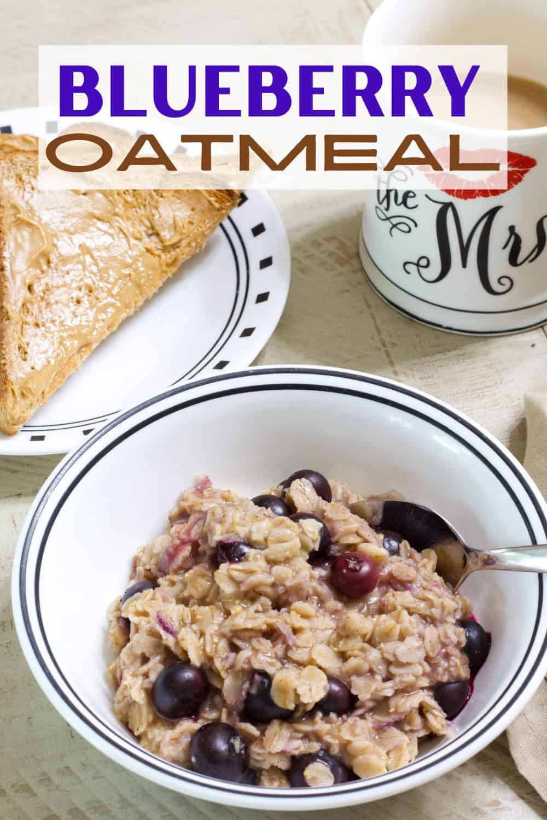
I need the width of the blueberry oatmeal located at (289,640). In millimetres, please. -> Around 113 millimetres across.
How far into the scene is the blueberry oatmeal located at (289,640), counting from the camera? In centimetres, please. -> The depth is 43.0 centimetres.
